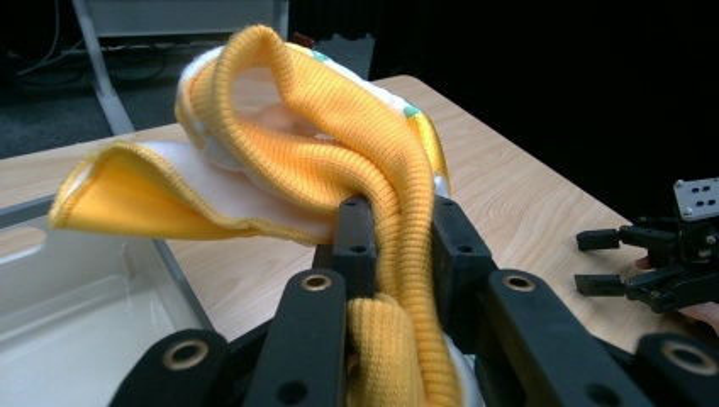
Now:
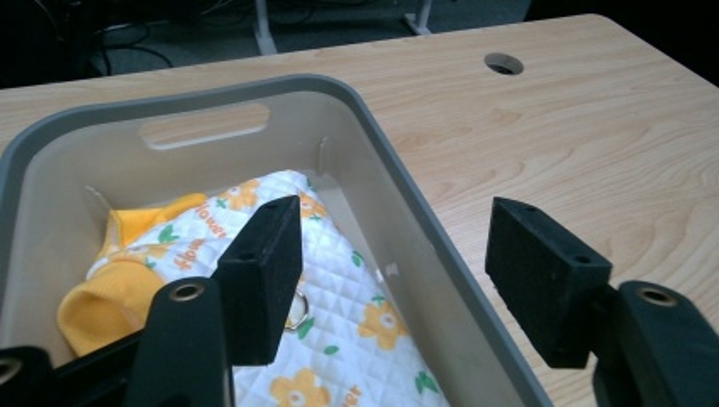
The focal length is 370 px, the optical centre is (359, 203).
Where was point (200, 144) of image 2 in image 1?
out of view
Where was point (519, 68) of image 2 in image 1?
hidden
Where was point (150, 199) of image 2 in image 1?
out of view
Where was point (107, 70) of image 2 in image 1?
out of view
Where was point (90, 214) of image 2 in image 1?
out of view
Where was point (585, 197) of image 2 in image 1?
hidden
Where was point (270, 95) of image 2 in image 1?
[41, 215]
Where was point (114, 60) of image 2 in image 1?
out of view
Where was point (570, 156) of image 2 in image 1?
hidden
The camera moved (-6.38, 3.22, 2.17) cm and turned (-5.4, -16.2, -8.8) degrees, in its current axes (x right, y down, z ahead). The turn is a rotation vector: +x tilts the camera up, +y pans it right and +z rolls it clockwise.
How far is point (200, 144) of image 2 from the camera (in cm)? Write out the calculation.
Match in image 1: out of view, so can't triangulate
Estimated depth ≈ 25.5 cm
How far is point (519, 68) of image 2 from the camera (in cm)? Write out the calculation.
Match in image 1: hidden, so can't triangulate
Estimated depth ≈ 45.1 cm
